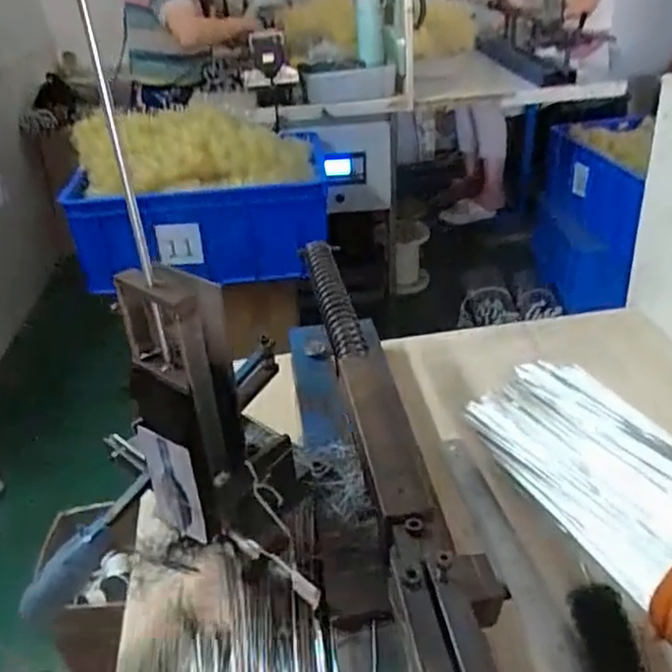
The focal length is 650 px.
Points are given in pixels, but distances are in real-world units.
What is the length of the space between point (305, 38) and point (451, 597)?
2.410 meters

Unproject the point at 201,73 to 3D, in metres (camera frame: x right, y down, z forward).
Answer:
(-0.430, -0.842, 2.081)

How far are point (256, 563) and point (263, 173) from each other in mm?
1415

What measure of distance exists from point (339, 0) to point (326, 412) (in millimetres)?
1726

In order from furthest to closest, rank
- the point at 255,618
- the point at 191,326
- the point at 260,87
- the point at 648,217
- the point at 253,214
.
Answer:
the point at 260,87
the point at 253,214
the point at 648,217
the point at 255,618
the point at 191,326

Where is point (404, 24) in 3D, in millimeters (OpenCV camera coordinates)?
(221, -1003, 2092)

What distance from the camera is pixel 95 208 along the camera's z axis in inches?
59.58

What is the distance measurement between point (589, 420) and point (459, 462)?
0.133m

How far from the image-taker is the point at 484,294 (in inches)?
101.78

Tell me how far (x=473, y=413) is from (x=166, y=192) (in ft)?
4.094

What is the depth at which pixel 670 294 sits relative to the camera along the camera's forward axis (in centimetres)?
78.7

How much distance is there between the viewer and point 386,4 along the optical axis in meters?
2.044

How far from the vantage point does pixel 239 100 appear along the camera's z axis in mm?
2078

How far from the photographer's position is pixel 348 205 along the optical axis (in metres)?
2.174

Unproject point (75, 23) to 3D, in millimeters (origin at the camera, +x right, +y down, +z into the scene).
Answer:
(-1012, -1215, 2526)

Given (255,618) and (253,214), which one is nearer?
(255,618)

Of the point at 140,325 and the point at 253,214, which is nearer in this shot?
the point at 140,325

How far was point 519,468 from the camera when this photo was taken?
56.0 centimetres

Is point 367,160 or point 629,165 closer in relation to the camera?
point 367,160

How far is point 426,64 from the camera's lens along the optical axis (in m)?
2.350

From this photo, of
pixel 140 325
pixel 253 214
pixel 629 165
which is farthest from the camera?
pixel 629 165

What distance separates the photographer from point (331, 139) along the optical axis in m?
2.048

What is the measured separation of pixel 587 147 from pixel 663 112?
1.879 m
